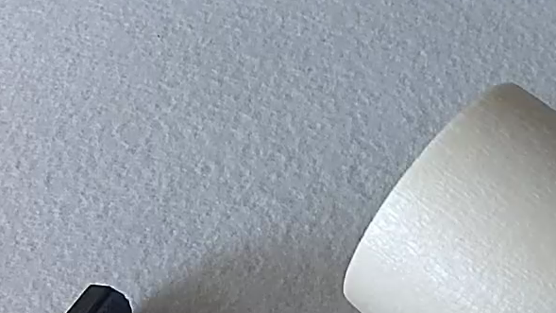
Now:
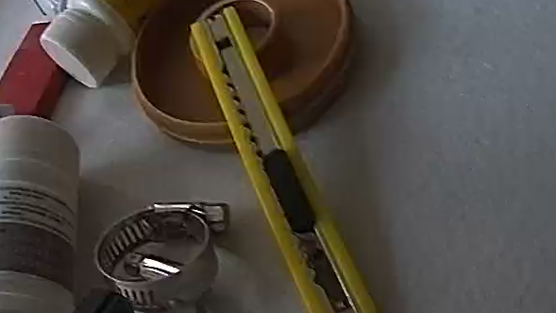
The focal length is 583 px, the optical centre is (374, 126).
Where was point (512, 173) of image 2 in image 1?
out of view
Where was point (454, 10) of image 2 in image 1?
out of view
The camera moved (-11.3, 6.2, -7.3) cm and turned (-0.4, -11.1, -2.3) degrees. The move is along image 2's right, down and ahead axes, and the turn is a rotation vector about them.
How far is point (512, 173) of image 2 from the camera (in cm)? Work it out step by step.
In image 1: out of view, so can't triangulate
Estimated depth ≈ 17.2 cm
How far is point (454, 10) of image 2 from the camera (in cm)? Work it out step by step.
In image 1: out of view, so can't triangulate
Estimated depth ≈ 21.4 cm
